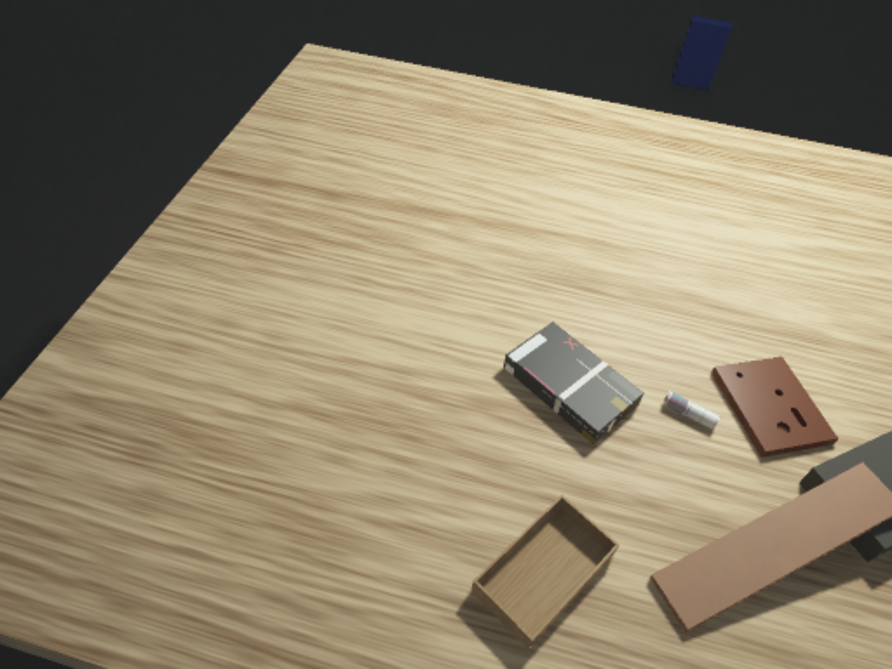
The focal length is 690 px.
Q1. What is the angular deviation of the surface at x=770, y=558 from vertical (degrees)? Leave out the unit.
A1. 81

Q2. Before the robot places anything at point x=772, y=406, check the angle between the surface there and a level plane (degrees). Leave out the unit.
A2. 0

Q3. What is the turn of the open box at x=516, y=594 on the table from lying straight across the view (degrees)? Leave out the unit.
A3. 44

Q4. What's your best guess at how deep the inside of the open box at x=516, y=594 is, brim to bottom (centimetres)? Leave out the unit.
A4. 1.8

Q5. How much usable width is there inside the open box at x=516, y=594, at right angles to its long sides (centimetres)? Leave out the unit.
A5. 5.5

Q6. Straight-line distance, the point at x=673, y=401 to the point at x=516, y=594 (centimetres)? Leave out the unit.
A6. 24.2

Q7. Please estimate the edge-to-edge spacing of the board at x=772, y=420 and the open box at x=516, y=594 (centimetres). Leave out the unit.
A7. 18.0

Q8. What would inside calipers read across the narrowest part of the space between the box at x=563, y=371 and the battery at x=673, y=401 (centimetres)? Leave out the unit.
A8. 2.3

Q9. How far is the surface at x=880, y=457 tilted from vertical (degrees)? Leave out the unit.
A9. 90

